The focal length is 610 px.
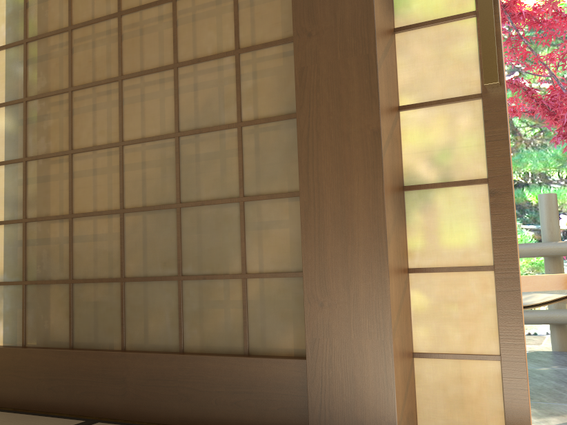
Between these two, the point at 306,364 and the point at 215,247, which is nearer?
the point at 306,364

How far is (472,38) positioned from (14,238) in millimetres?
1891

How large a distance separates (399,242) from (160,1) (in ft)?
4.05

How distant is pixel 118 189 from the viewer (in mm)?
2248

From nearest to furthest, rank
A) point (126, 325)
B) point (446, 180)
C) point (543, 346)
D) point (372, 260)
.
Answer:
point (372, 260) < point (446, 180) < point (126, 325) < point (543, 346)

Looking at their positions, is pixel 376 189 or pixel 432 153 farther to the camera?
pixel 432 153

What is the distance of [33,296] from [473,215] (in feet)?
5.57

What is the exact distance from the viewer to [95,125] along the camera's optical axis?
2321mm

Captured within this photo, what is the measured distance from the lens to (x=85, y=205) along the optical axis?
2317 mm

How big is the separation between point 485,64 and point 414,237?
538mm

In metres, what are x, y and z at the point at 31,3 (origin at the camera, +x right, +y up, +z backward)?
(-1.05, 0.87, -2.53)

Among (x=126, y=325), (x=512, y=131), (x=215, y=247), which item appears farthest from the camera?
(x=512, y=131)

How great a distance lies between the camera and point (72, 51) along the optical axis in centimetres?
240

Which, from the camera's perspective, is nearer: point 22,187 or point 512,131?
point 22,187

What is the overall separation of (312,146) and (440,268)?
520mm

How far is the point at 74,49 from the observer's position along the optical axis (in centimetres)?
240

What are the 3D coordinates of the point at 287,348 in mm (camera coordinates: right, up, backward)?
(12, -420, -1897)

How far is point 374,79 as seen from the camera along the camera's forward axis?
172 centimetres

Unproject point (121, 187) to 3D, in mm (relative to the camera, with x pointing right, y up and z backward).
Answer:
(-595, 91, -2236)

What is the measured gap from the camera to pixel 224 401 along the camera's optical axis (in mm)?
1930

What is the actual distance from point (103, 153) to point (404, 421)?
1.42 metres

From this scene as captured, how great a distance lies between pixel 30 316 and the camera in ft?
7.92

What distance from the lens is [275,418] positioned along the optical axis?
1.85 meters
